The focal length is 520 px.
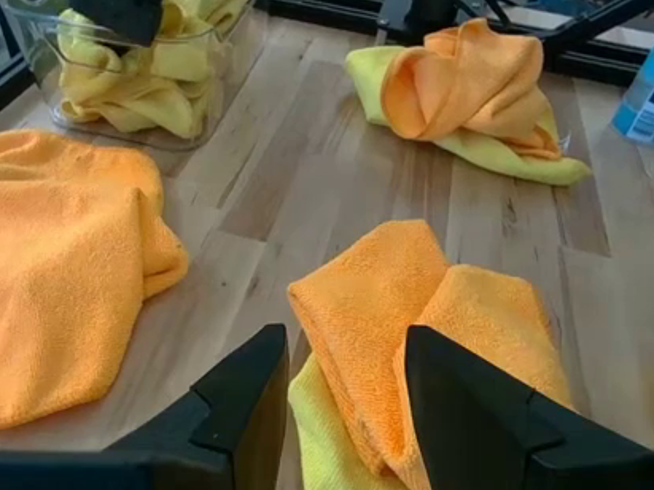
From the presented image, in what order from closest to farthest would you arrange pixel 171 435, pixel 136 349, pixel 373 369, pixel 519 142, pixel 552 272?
1. pixel 171 435
2. pixel 373 369
3. pixel 136 349
4. pixel 552 272
5. pixel 519 142

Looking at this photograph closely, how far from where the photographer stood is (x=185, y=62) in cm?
41.5

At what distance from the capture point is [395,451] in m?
0.24

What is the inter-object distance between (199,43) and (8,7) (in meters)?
0.15

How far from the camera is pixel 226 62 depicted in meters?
0.47

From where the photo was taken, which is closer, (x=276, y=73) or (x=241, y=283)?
(x=241, y=283)

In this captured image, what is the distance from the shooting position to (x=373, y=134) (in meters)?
0.50

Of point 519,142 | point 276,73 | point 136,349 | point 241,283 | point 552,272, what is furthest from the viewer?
point 276,73

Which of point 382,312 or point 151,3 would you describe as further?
point 151,3

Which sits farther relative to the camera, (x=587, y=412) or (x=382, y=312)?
(x=587, y=412)

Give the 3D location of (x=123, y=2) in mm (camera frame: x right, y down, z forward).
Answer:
(-143, -170, 358)

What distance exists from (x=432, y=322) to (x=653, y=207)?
326 millimetres

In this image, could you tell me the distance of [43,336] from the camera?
0.915 feet

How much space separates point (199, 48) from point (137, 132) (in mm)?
98

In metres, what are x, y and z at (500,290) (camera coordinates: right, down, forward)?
(0.097, 0.026, 0.291)

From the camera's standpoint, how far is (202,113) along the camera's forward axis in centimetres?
46.0

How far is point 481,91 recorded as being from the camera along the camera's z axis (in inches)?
17.74

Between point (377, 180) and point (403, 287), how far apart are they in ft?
0.57

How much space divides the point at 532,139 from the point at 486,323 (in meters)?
0.28

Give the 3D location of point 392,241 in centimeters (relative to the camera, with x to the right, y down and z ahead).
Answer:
(4.0, -0.2, 32.5)

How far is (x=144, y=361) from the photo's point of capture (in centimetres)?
30.6

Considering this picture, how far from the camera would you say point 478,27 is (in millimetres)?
489

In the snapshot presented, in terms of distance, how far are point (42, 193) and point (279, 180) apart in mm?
181
